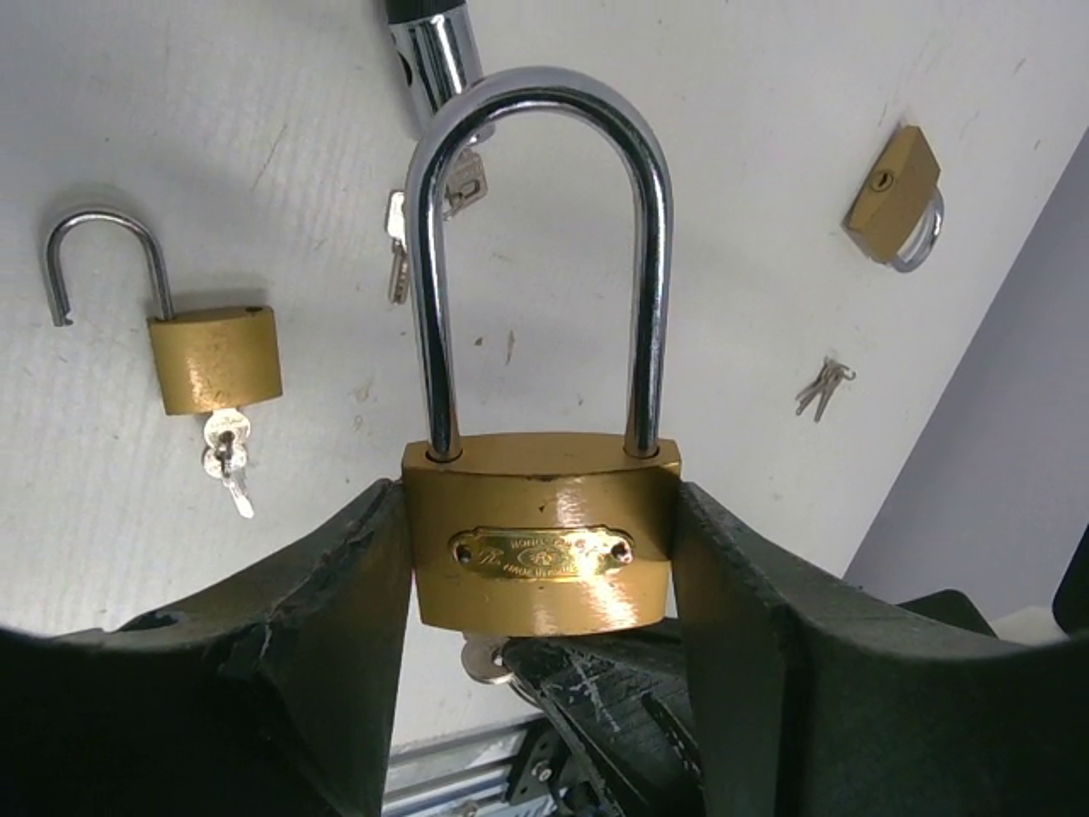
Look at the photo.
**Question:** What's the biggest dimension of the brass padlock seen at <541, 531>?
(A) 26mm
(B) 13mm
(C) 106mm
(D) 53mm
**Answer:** C

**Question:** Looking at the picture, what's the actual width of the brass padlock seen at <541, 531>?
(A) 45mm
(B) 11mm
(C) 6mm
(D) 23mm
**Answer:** A

